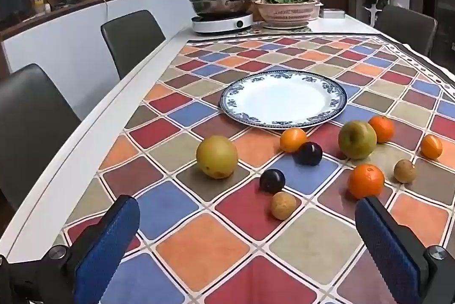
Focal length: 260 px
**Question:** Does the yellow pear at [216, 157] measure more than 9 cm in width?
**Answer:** No

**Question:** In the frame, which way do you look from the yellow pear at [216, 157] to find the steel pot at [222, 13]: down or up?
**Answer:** Up

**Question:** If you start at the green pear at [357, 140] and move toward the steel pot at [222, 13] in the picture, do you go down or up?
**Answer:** Up

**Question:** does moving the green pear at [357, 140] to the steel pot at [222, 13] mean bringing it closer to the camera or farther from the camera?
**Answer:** Farther

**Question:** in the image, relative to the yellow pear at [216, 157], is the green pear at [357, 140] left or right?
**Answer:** Right

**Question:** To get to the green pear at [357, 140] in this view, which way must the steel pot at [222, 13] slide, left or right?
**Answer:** Right

